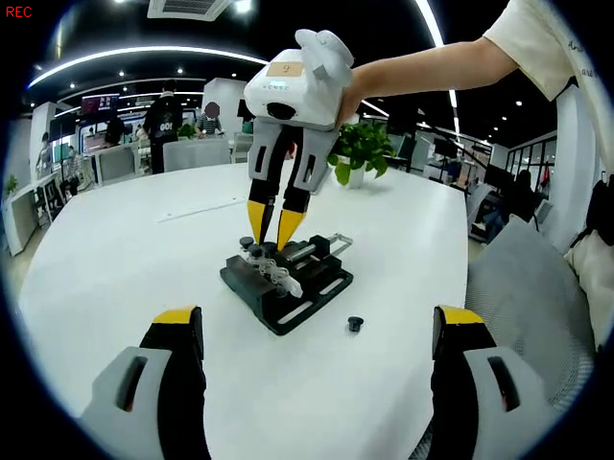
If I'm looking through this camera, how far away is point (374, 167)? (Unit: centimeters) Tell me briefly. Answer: Close to 80.4 cm.
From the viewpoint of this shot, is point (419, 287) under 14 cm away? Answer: no
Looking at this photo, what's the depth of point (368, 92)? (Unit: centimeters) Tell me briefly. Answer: I'd say 20.6 cm.
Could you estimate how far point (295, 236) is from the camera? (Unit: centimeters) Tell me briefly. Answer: About 41.2 cm.
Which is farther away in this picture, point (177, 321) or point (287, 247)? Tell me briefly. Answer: Point (287, 247) is the farther one.
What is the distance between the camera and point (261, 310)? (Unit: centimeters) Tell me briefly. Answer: It's about 20.4 cm away.
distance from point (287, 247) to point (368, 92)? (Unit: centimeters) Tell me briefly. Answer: Roughly 25.2 cm.
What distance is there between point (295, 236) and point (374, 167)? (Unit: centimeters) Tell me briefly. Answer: My estimate is 55.3 cm.
